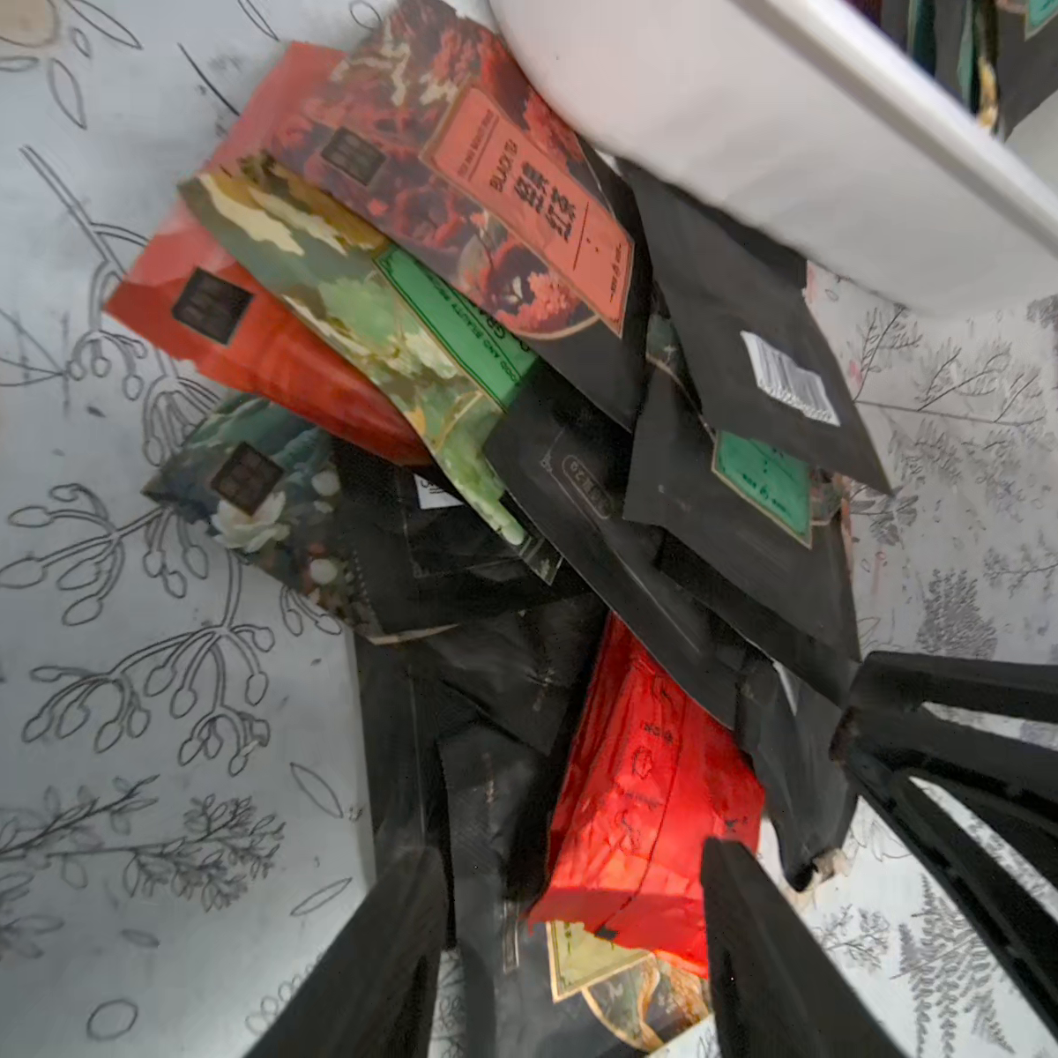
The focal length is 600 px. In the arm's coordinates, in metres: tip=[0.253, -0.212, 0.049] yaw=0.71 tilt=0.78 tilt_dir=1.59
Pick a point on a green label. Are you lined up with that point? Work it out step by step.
Green label: at (485, 346)
Where the gripper would land if it went straight down: (564, 870)
Offset right in the picture ≈ -0.007 m
Offset up in the picture ≈ 0.085 m
Picture right, in the arm's axes = (cos(yaw), sin(yaw)) = (cos(0.71), sin(0.71)) = (0.758, 0.652)
Picture up, in the arm's axes = (-sin(yaw), cos(yaw)) = (-0.652, 0.758)
Move = offset right × picture right + offset up × picture up = -0.007 × (0.758, 0.652) + 0.085 × (-0.652, 0.758) = (-0.061, 0.060) m
Goal = tip + move = (0.253, -0.212) + (-0.061, 0.060) = (0.192, -0.152) m
Length of the move = √((-0.061)² + 0.060²) = 0.086 m
Lined up (within 0.02 m)? 0.086 ≥ 0.02, so no
